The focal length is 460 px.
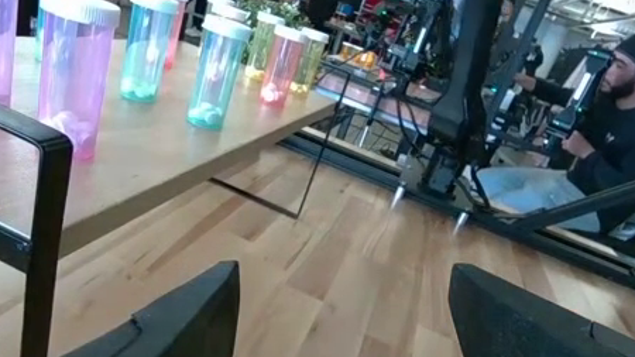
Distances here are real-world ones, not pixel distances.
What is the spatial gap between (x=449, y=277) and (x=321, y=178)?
0.248 m

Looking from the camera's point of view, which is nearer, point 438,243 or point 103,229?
point 103,229

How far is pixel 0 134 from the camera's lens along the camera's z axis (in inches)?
7.23

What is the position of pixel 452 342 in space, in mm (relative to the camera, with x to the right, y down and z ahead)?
(123, 150, 409)

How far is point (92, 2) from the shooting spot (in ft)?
0.552

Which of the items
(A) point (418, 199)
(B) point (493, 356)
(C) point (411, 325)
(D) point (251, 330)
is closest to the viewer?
(B) point (493, 356)

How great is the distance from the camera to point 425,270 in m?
0.524

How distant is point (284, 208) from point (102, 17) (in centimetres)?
40.1

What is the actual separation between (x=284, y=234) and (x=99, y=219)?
344 millimetres

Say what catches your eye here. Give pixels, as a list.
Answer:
- person (613, 138)

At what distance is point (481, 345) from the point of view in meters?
0.089

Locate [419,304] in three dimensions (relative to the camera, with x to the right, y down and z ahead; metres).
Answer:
(0.103, 0.126, 0.453)

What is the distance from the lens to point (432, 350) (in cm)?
38.8

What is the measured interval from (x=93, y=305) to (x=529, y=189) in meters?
0.647

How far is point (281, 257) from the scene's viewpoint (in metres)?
0.448

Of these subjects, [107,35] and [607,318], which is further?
[607,318]

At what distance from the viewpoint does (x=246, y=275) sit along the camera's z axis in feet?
1.315

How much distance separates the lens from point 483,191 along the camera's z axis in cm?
73.2
